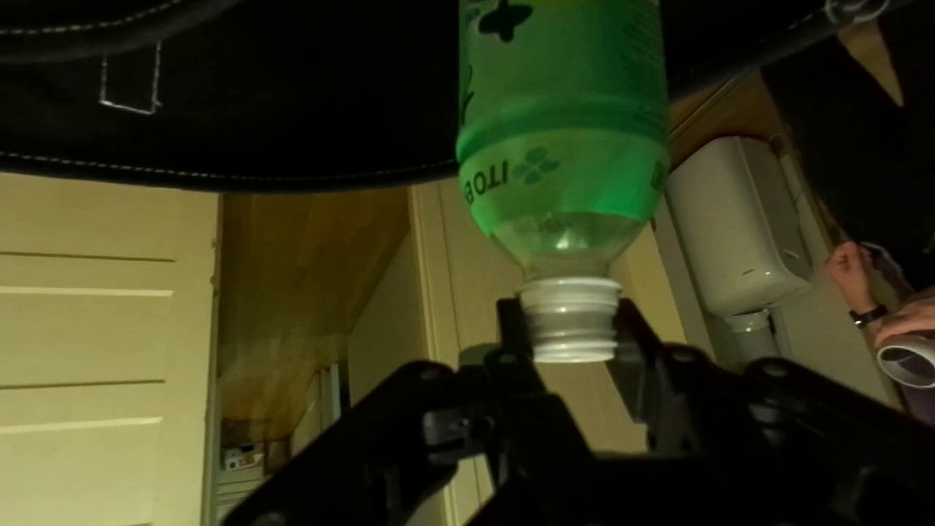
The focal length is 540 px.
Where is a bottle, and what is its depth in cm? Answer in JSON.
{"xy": [563, 154], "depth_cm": 13.9}
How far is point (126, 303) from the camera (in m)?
1.527
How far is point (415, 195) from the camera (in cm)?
178.3
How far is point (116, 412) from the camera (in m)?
1.419
